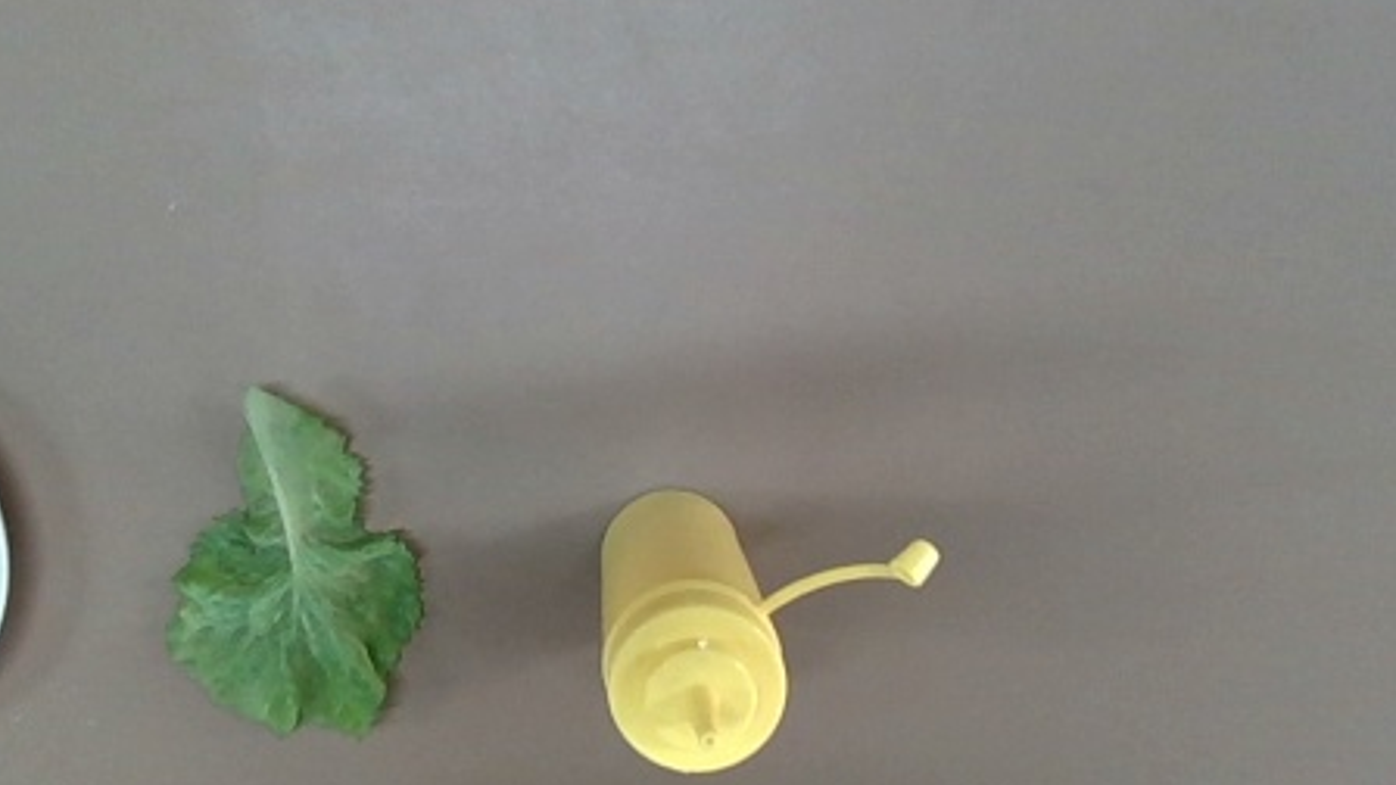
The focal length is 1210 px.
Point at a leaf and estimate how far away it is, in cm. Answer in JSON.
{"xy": [297, 599], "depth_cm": 56.8}
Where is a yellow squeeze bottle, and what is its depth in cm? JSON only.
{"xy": [693, 640], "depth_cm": 40.8}
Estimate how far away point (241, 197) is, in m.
0.55
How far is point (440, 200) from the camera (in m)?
0.55
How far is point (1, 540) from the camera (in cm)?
56.8
